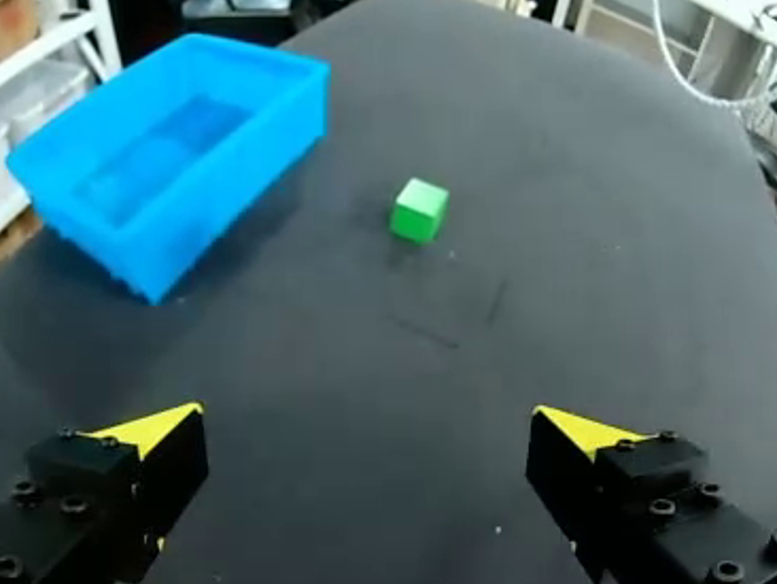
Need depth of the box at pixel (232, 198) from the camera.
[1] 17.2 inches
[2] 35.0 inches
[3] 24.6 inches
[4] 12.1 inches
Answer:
[4] 12.1 inches
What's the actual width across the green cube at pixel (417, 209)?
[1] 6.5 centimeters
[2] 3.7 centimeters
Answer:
[2] 3.7 centimeters
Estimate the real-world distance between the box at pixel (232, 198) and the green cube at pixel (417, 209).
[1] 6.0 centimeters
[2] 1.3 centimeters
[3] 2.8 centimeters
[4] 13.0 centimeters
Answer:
[4] 13.0 centimeters
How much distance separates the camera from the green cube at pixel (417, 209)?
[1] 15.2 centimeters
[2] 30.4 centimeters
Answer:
[2] 30.4 centimeters
